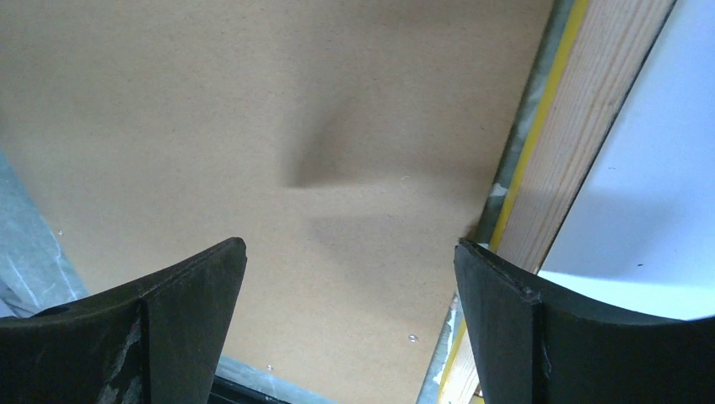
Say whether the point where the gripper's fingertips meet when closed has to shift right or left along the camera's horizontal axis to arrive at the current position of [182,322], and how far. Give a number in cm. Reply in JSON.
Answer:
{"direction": "left", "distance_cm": 4.3}

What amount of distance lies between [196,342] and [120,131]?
0.14m

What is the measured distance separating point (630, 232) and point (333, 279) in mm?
136

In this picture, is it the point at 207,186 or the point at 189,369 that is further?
the point at 207,186

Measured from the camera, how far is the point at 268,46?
134mm

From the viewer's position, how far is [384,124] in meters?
0.14

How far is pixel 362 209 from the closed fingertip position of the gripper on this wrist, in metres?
0.02

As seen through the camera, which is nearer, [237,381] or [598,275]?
[598,275]

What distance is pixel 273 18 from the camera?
127 mm

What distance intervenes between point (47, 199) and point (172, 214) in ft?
0.41

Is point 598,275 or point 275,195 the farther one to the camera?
point 275,195

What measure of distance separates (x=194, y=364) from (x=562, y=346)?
0.312 ft

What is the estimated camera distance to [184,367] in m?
0.10

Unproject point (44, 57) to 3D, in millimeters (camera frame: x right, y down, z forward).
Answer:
(-158, -70, 178)

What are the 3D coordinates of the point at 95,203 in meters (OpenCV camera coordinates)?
(-0.179, 0.002, 0.241)

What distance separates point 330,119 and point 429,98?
3.9 centimetres

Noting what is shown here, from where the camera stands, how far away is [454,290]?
176 millimetres

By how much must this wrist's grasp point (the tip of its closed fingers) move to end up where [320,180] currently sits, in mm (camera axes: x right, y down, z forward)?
(-13, -27, 12)

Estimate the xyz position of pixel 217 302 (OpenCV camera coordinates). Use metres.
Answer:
(-0.048, 0.034, 0.120)

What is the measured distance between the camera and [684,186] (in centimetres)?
11.4

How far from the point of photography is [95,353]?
0.07 meters

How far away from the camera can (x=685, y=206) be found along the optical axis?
0.12m

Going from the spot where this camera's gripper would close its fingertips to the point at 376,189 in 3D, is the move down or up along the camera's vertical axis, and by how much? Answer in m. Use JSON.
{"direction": "up", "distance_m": 0.023}

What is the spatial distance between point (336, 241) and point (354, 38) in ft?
0.31

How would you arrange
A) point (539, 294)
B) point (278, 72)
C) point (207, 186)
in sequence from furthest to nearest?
point (207, 186), point (278, 72), point (539, 294)

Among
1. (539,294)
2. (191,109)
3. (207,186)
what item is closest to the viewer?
(539,294)

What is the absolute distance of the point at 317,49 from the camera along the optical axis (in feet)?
0.42
